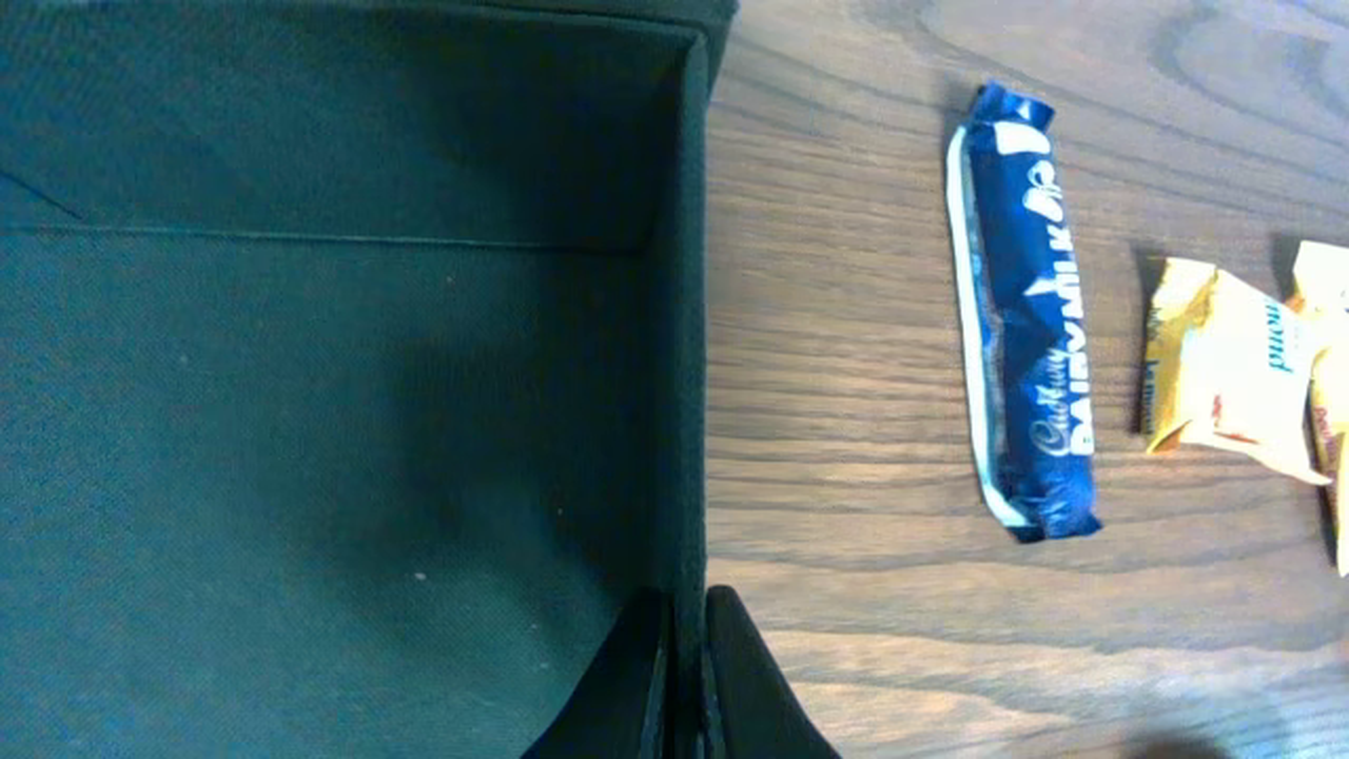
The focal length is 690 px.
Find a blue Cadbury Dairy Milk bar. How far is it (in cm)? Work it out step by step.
Pixel: (1021, 317)
Edge pixels: (994, 82), (1045, 539)
Apparent size = sqrt((1045 - 994)**2 + (539 - 82)**2) = 460 px
Actual size ~ 15.5 cm
Depth = focal length * actual size / apparent size = 690 * 15.5 / 460 = 23.2 cm
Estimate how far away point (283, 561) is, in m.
0.134
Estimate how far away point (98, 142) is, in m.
0.109
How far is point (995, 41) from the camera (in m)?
0.259
